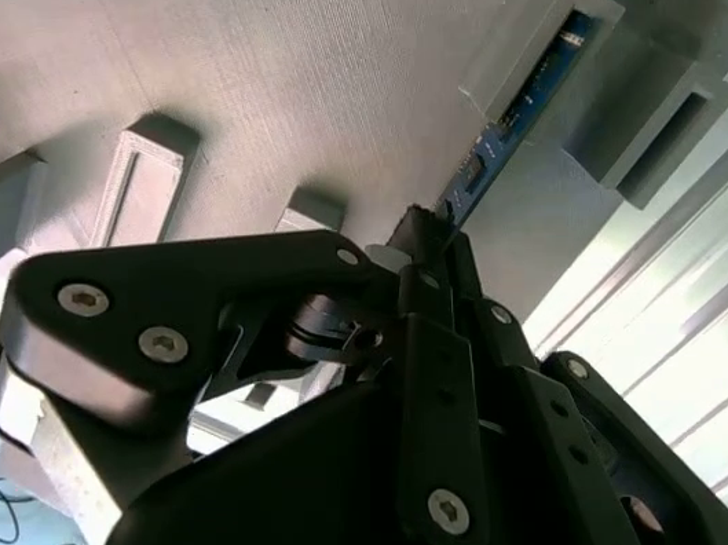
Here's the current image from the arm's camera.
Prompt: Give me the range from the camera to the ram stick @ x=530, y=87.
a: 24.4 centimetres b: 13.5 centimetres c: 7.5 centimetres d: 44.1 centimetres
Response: b

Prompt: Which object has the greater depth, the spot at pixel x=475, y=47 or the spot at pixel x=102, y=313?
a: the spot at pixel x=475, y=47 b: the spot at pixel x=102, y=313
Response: a

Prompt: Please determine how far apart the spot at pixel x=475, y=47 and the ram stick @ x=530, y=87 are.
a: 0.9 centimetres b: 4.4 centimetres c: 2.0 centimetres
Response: c

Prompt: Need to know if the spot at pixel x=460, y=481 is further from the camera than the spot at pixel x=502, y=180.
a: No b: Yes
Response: a

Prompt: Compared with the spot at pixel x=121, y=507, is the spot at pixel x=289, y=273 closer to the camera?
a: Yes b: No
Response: b

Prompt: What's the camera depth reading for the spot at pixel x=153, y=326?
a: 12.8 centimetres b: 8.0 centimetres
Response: b

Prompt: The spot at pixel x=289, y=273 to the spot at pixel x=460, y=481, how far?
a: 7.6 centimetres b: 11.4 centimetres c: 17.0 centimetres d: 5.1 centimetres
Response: d

